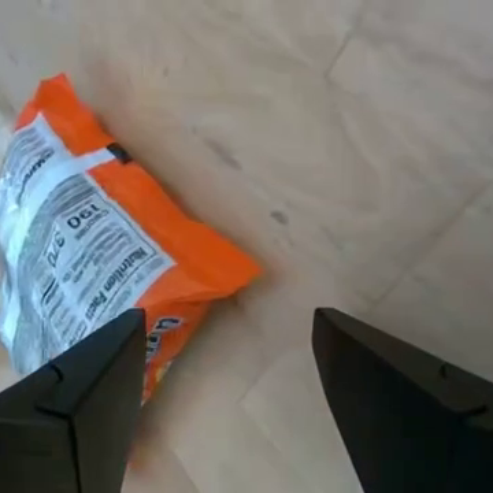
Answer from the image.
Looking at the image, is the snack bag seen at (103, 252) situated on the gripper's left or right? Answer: left
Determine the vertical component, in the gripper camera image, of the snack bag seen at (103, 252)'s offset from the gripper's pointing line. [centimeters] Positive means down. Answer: -0.9
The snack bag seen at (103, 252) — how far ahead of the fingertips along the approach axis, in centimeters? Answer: 2.6
